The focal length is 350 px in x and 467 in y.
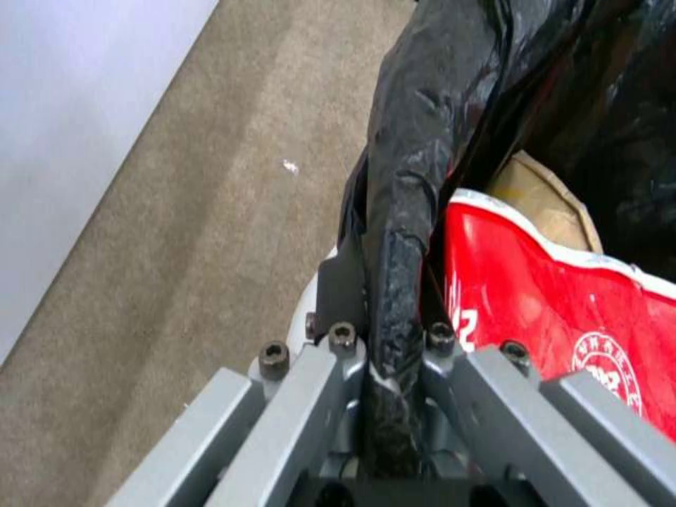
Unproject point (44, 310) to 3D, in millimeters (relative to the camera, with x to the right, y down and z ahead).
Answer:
(-370, 53, 431)

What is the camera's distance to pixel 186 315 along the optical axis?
0.48 m

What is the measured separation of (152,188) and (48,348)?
0.674 feet

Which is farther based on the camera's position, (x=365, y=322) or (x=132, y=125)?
(x=132, y=125)

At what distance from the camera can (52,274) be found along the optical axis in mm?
432

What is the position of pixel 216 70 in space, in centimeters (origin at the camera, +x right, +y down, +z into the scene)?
(-22.4, -25.5, 63.5)

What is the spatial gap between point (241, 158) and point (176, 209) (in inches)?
4.97

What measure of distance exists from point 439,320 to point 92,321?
48.8cm

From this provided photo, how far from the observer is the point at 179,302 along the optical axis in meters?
0.48

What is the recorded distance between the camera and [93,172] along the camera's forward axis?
44.4cm

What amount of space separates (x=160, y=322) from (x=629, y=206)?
49.7 cm

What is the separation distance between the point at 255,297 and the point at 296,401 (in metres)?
0.46

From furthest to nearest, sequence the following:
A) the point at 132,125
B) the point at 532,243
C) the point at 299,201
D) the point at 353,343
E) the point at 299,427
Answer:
the point at 299,201
the point at 132,125
the point at 532,243
the point at 353,343
the point at 299,427

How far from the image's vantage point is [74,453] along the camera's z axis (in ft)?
1.30

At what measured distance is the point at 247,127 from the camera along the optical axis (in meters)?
0.62

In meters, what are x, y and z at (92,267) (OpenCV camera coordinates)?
(-0.332, 0.013, 0.464)

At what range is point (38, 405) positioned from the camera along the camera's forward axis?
1.314 feet

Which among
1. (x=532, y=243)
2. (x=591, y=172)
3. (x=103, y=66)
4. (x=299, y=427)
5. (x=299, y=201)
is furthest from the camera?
(x=299, y=201)

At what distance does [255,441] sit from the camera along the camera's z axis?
0.07m

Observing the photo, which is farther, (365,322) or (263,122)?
(263,122)

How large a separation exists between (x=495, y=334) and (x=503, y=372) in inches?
2.61

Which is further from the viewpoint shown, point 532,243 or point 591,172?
point 591,172

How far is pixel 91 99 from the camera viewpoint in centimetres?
39.6
